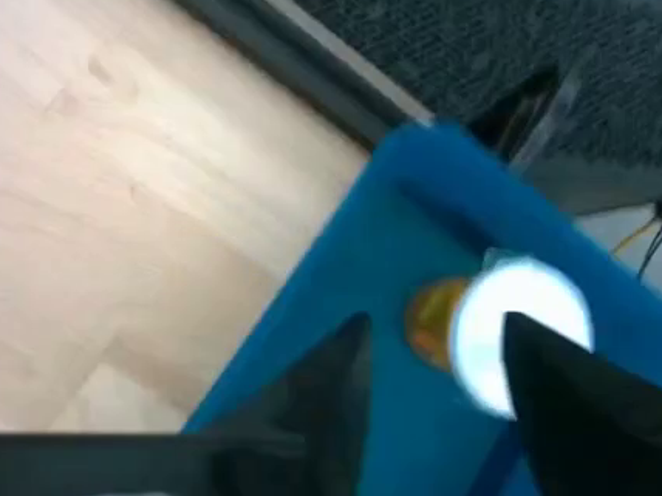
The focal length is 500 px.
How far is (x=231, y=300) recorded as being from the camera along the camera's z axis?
0.197 meters

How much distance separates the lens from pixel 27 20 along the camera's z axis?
0.631 feet

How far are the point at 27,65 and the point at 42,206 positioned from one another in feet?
0.168

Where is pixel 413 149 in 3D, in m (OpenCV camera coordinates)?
(0.025, -0.030, 0.150)

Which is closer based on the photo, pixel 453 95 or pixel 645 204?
pixel 453 95

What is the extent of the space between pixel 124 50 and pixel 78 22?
1.8 cm

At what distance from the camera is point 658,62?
21.43 inches

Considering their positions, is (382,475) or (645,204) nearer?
(382,475)

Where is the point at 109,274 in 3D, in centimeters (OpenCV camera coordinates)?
(-8.0, 1.0, 19.2)

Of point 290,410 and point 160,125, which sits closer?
point 290,410

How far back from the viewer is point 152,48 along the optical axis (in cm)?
19.8

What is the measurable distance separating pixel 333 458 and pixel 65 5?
198 mm

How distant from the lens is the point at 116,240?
0.193 m

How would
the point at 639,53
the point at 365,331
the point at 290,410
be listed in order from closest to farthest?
the point at 290,410 < the point at 365,331 < the point at 639,53

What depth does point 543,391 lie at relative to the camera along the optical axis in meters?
0.079

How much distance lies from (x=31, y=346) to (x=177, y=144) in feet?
0.288

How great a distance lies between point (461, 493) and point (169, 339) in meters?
0.132

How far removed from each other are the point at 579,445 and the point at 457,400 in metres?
0.141

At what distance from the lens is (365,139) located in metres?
0.196

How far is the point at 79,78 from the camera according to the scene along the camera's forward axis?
0.194 m

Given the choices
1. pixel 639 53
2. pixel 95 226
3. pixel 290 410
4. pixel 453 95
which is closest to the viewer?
pixel 290 410

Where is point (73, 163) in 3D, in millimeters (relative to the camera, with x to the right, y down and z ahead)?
(-93, -31, 192)

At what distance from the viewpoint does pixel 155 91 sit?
7.77 inches
